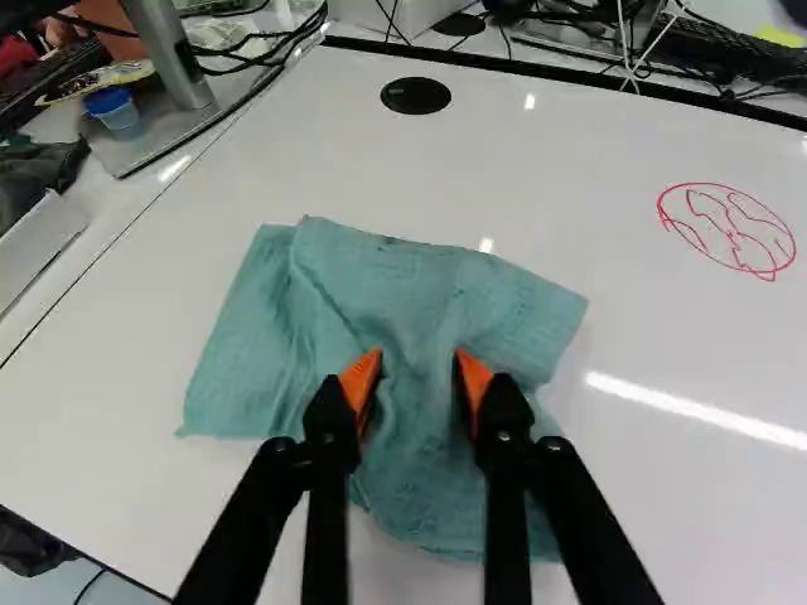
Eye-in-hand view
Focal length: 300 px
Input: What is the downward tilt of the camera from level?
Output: about 59°
